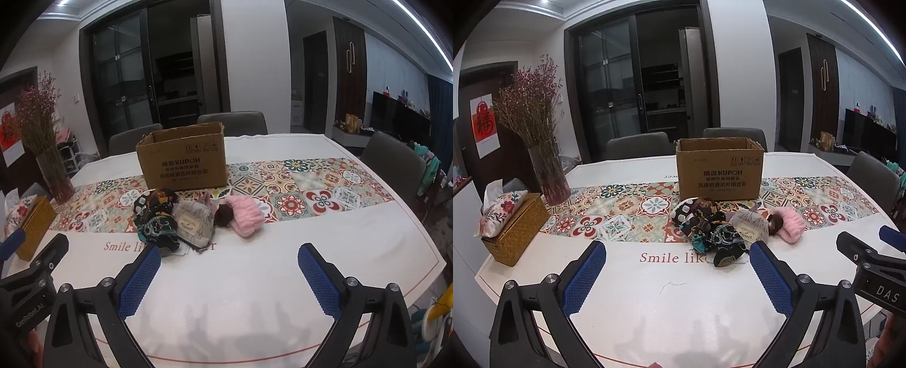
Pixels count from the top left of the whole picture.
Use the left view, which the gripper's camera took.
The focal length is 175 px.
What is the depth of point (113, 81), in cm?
124.8
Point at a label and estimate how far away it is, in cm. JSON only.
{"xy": [194, 226], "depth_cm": 33.6}
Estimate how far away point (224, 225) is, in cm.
36.2
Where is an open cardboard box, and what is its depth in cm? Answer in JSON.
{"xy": [182, 159], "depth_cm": 42.5}
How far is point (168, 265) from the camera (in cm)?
29.5
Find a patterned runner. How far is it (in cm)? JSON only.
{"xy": [311, 192], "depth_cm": 43.7}
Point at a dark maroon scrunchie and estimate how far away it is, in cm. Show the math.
Location: (223, 216)
Edges: (223, 227), (224, 203)
Span in the image = sqrt((224 - 223)**2 + (227 - 203)**2) = 24 px
Actual span ~ 4.9 cm
Depth = focal length * actual span / span in the image = 175 * 4.9 / 24 = 35.7 cm
